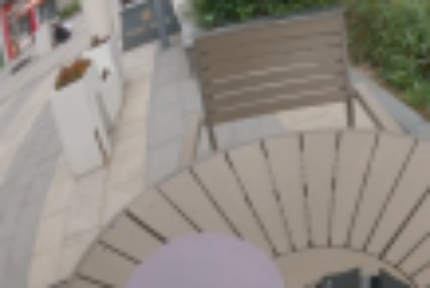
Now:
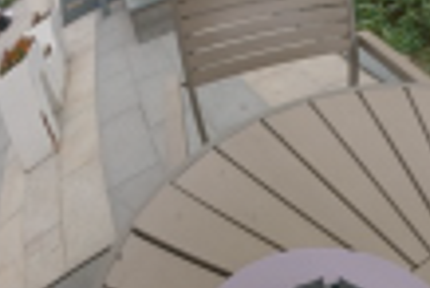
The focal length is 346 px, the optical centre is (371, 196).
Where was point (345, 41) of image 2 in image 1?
[342, 92]
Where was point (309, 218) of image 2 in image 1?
[227, 217]
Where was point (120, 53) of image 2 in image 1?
[174, 85]
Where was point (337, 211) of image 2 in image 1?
[246, 214]
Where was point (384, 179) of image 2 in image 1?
[288, 197]
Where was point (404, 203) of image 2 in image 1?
[294, 214]
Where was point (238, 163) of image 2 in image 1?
[200, 179]
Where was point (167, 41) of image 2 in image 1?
hidden
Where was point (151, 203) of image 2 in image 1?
[142, 198]
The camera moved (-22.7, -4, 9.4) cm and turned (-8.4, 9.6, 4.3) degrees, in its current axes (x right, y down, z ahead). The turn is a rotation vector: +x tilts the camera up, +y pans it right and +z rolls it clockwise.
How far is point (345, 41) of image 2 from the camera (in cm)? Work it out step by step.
Same point in image 1: (342, 92)
Lens distortion: too large to triangulate
Estimated depth ≈ 89.8 cm
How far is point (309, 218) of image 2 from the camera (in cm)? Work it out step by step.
Same point in image 1: (227, 217)
Lens distortion: too large to triangulate
Estimated depth ≈ 34.6 cm
